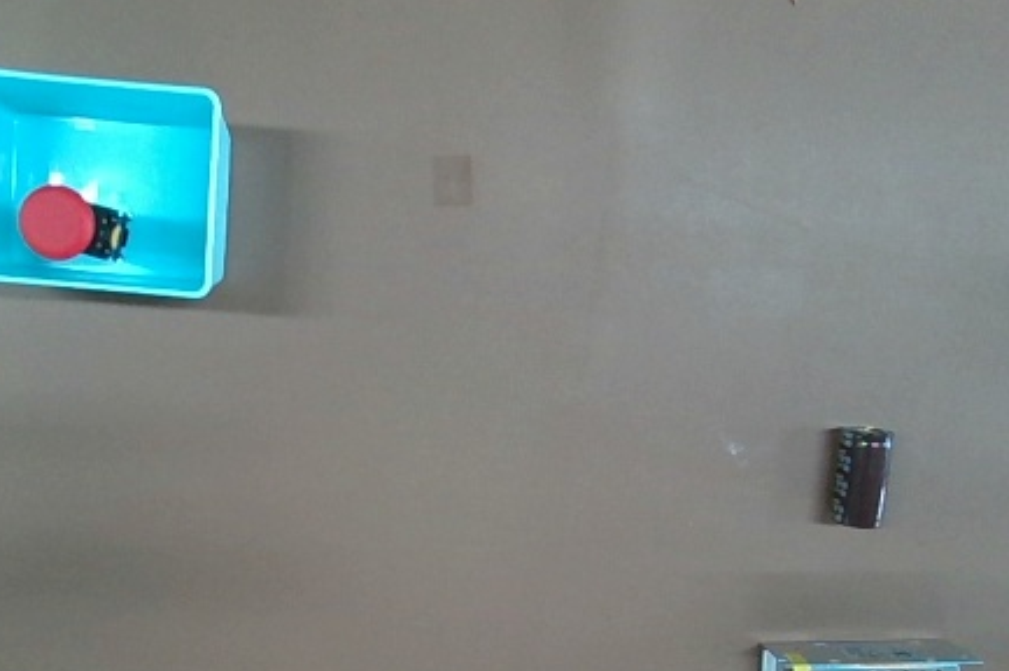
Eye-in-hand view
### Do you know how wide the red button at (54, 213) is? Answer in mm. Answer in a sentence.
I'd say 39 millimetres.

### I'd like the distance from the camera to the red button at (54, 213). Answer in mm. Answer in a sentence.
It's roughly 464 millimetres from the lens.

